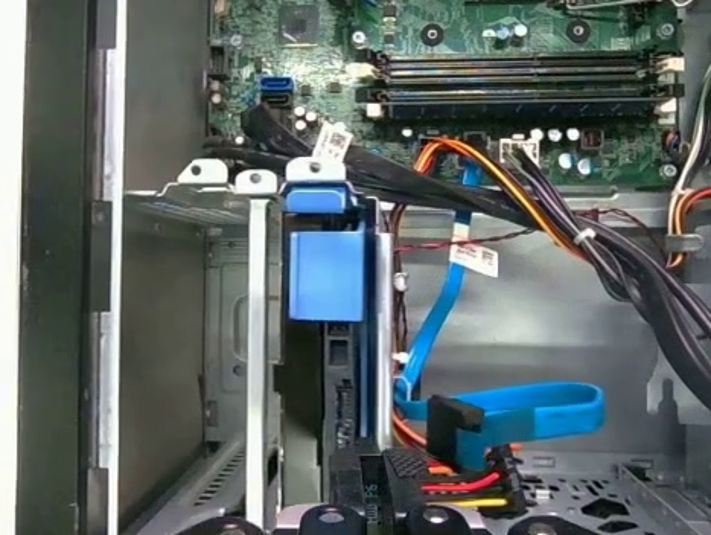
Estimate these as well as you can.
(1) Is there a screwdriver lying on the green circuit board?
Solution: No, there isn't one.
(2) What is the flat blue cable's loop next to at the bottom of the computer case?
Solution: The loop of the flat blue cable is next to a black connector.
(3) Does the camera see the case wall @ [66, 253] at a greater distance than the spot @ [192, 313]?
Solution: no
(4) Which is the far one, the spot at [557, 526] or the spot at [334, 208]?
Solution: spot at [334, 208]
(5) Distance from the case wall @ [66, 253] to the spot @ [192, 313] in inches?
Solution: 5.9
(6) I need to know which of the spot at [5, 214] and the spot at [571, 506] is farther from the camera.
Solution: spot at [5, 214]
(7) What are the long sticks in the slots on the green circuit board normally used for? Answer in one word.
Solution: Memory
